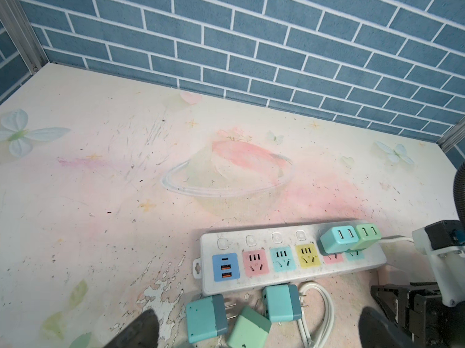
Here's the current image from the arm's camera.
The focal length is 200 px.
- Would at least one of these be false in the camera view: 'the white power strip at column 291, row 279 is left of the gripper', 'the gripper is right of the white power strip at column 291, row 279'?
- Yes.
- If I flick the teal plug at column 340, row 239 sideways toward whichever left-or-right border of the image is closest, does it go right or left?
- Right.
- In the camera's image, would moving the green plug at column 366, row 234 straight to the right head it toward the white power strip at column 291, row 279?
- No.
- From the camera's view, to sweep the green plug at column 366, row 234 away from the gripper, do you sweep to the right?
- Yes.
